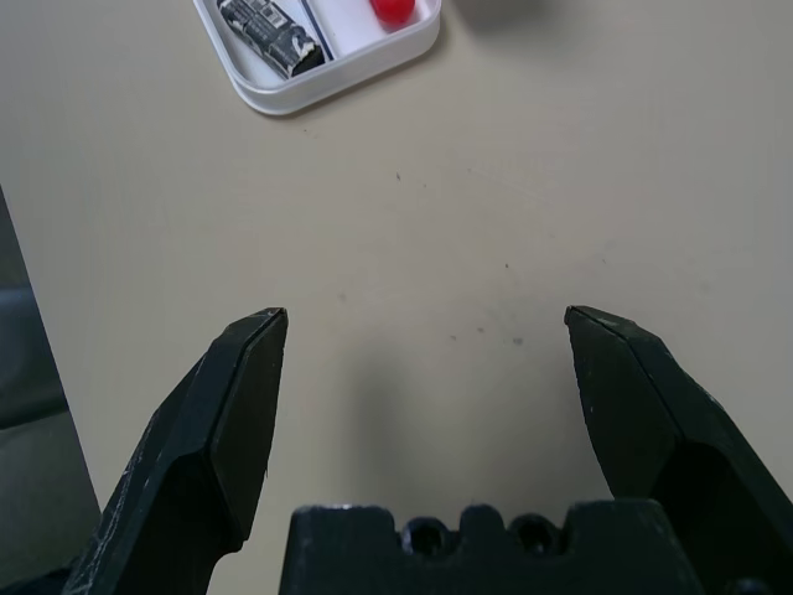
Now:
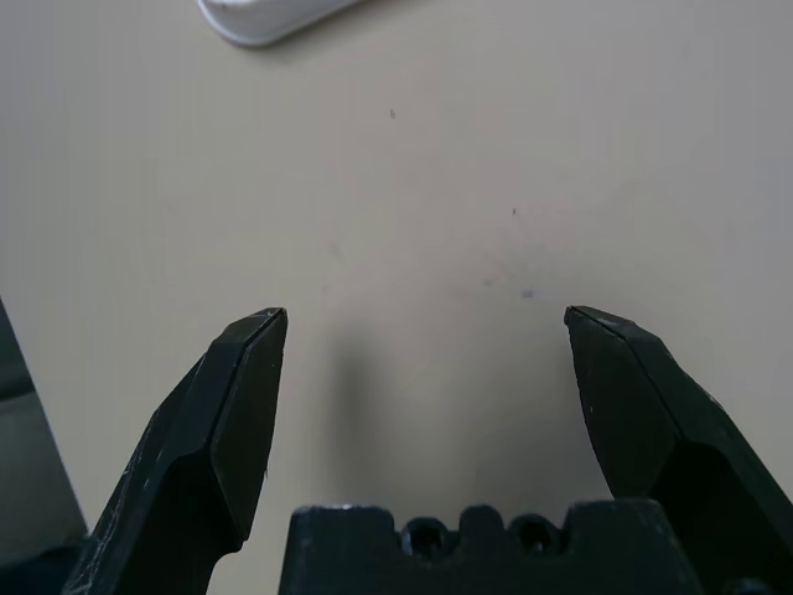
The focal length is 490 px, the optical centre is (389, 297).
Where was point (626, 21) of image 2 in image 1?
[616, 100]
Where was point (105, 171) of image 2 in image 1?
[145, 216]
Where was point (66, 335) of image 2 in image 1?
[100, 362]
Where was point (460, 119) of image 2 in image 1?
[465, 182]
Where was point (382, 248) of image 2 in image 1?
[390, 295]
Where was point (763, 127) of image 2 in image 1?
[740, 198]
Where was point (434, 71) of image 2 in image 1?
[443, 138]
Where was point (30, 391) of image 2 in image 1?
[64, 412]
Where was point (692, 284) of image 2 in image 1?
[673, 339]
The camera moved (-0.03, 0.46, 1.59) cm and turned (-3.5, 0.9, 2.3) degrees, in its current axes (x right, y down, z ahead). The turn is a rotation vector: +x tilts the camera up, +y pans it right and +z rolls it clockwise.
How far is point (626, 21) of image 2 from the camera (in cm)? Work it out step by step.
Same point in image 1: (616, 100)
Lens distortion: small
Without the rotation = (616, 100) rotated by (3.5, -0.9, -2.3) degrees = (604, 57)
Parallax in y = 57 − 21 = 36 px
Pixels from centre = 57 − 297 = -240 px
Depth = (focal length × move down − pixels from centre × move ahead) / parallax = (490 × 0.46 − (-240) × 1.59) / 36 = (225.4 − (-381.6)) / 36 = 607 / 36 = 16.9 cm
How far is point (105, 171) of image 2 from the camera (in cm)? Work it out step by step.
Same point in image 1: (145, 216)
Lens distortion: small
Without the rotation = (145, 216) rotated by (3.5, -0.9, -2.3) degrees = (129, 194)
Parallax in x = 129 − 105 = 24 px
Pixels from centre = 129 − 389 = -260 px
Depth = (focal length × move right − pixels from centre × move ahead) / parallax = (490 × (-0.03) − (-260) × 1.59) / 24 = (-14.7 − (-413.4)) / 24 = 398.7 / 24 = 16.6 cm
